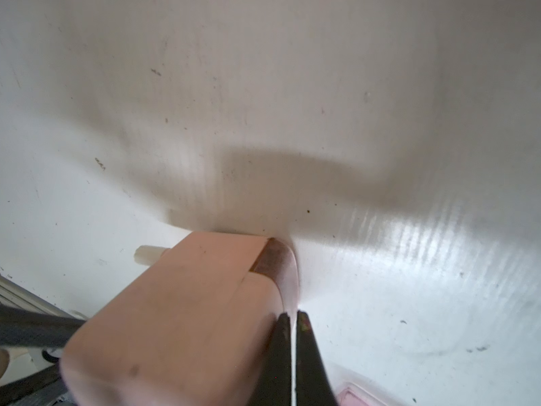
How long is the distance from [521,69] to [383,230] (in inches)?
2.60

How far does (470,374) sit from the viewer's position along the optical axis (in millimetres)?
107

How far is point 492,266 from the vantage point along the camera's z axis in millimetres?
85

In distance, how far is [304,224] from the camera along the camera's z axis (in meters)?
0.113

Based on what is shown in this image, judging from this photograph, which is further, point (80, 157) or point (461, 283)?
point (80, 157)

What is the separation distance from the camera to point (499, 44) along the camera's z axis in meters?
0.062

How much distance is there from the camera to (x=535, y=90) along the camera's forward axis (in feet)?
0.204

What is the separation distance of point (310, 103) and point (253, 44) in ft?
0.103

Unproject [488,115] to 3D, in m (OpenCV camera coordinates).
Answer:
(0.072, -0.027, 0.069)

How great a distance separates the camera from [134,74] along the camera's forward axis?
118 millimetres

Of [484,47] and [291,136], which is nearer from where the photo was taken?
[484,47]

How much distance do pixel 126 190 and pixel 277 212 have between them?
0.103 metres

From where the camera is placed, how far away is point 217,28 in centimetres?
9.4

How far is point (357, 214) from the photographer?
0.100 m

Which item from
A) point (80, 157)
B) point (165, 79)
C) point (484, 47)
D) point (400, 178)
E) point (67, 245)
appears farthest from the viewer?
point (67, 245)

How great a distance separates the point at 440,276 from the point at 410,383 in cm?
7.2

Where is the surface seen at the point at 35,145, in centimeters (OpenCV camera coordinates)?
(-16.3, -3.7, 17.4)

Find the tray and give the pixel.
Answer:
[287, 277]
